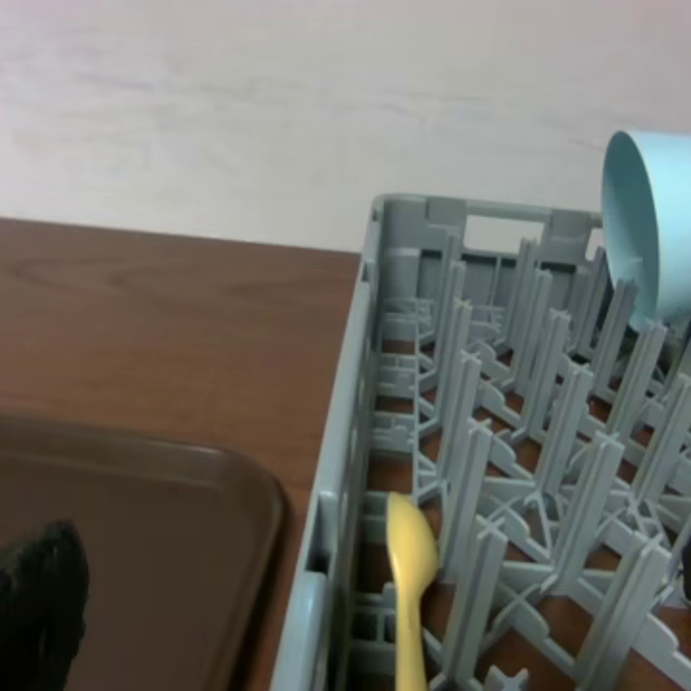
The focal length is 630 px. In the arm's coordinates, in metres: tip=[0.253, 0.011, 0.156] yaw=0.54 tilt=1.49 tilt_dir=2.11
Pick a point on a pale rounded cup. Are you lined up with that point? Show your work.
Pale rounded cup: pixel (672, 214)
Going straight down, the gripper lands: below the picture
Offset right in the picture: about 0.148 m
Offset up in the picture: about 0.240 m
Picture right, in the arm's axes = (cos(yaw), sin(yaw)) = (cos(0.54), sin(0.54)) = (0.858, 0.514)
Picture up, in the arm's axes = (-sin(yaw), cos(yaw)) = (-0.514, 0.858)
Move = offset right * picture right + offset up * picture up = 0.148 * (0.858, 0.514) + 0.240 * (-0.514, 0.858) = (0.004, 0.282) m
New position = tip + move = (0.253, 0.011) + (0.004, 0.282) = (0.257, 0.293) m
Distance to move = sqrt(0.004^2 + 0.282^2) = 0.282 m
Lined up (within 0.02 m)? 0.282 >= 0.02, so no
